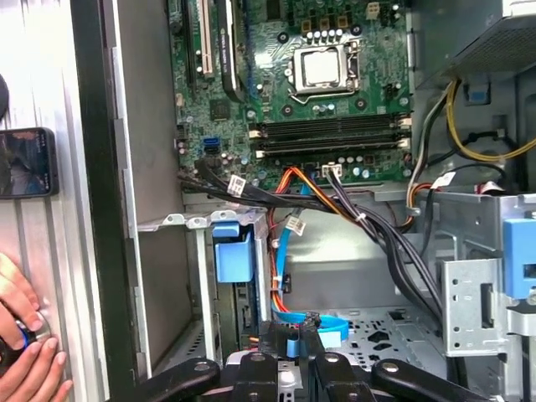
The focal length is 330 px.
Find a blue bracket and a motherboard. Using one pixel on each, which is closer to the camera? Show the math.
Blue bracket: pixel (517, 230), depth ≈ 18.7 cm
Motherboard: pixel (287, 83), depth ≈ 34.2 cm
Depths: 18.7 < 34.2
Closer to the camera: blue bracket
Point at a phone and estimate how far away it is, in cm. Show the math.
Position in the image: (28, 165)
Edges: (25, 129), (29, 196)
Size in the image = √((29 − 25)² + (196 − 129)²) = 67 px
Real size ≈ 7.8 cm
Depth = focal length × real size / size in the image = 330 × 7.8 / 67 = 38.4 cm
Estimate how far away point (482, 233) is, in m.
0.22
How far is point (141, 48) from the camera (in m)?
0.28
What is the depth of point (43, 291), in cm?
40.2
